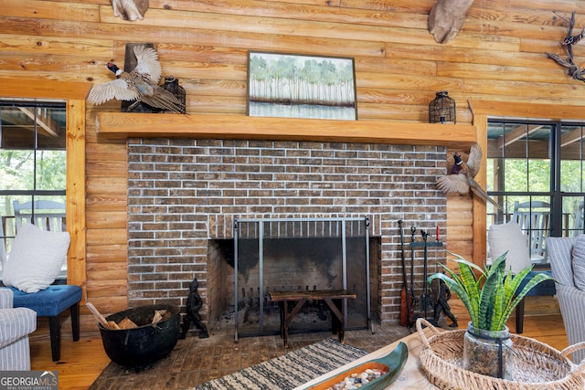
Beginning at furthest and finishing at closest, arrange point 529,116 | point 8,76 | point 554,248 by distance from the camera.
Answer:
point 529,116 → point 8,76 → point 554,248

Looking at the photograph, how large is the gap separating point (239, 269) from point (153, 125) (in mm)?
1457

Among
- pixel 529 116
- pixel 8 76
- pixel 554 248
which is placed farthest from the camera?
pixel 529 116

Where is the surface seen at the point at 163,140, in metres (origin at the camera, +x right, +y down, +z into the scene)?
(-1.08, -0.46, 2.68)

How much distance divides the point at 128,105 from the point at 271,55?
1.28 m

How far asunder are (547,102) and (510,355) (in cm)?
332

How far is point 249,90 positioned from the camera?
109 inches

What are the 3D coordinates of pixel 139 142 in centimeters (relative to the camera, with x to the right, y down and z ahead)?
(-127, -43, 265)

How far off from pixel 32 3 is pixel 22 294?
233cm

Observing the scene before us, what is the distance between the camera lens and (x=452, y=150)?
10.2 ft

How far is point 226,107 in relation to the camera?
9.20ft

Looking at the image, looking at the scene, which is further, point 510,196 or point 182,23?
point 510,196

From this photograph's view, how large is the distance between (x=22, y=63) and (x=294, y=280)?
2970 mm

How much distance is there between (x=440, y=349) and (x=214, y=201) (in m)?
2.00

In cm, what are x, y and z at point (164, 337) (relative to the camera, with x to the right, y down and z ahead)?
(-85, 95, 213)

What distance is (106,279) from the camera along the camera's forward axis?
2674 millimetres

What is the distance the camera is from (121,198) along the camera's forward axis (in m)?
2.70

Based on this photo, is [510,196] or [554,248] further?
[510,196]

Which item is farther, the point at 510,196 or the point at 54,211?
the point at 510,196

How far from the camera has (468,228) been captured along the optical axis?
10.3 feet

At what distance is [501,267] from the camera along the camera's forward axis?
104cm

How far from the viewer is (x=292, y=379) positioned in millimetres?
1997

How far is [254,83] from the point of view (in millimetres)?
2787
